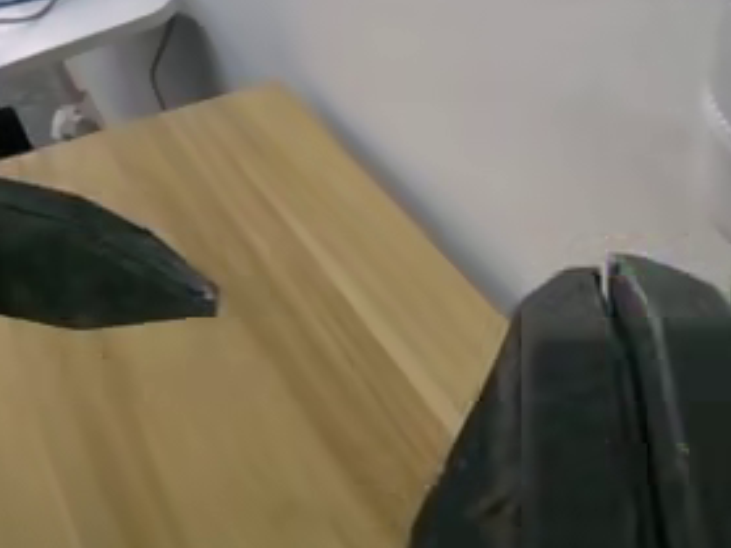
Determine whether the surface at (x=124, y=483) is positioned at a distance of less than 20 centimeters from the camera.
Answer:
nope
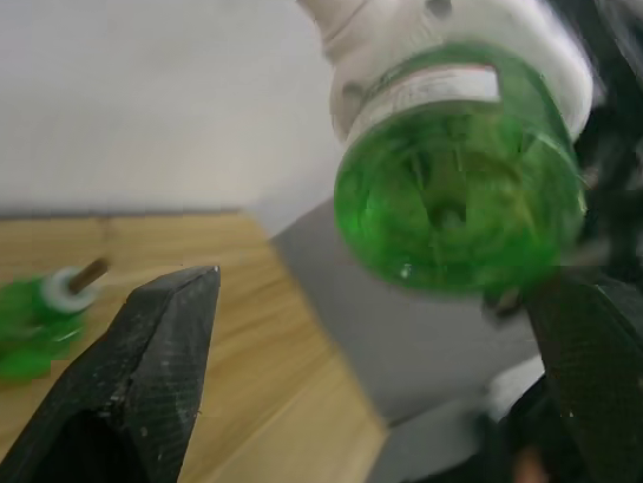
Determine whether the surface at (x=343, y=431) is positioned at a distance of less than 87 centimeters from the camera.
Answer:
yep
